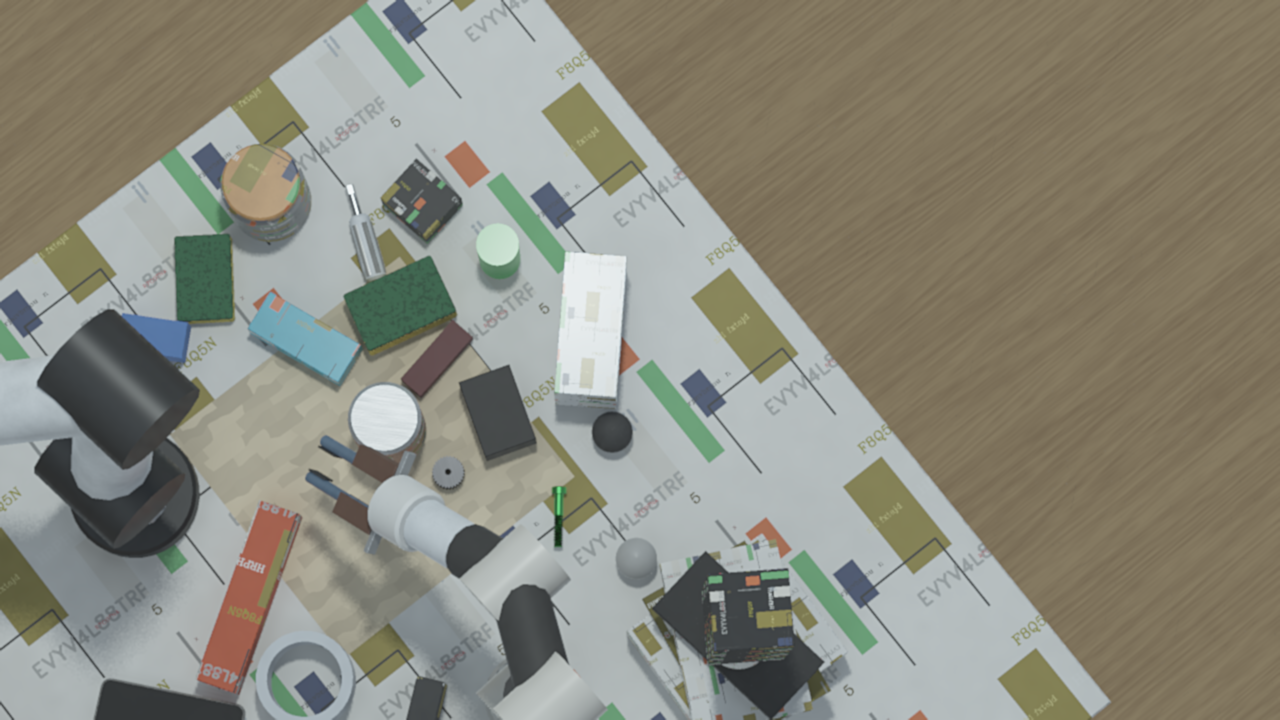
1. In terms of distance to the camera, which is greater: the block at (437, 358) or point (117, 348)?
block at (437, 358)
2. Please compute the straight-line distance between the block at (437, 358) and point (691, 653). Give it in meters. Digits only.
0.41
3. Work out how far the can at (387, 420) is from the camera's viewpoint. Give it in meters. Digits only.
3.43
4. Estimate depth: point (1176, 298). Give it in meters. Digits only.
4.49
5. What distance separates the box at (421, 201) from the camera? Give it in meters. Digits only.
3.53
6. the camera and point (698, 563) more than 4.7 metres apart? (yes/no)
no
7. what is distance between the box at (421, 201) and the can at (387, 420)
Give it in meters. Digits only.
0.25
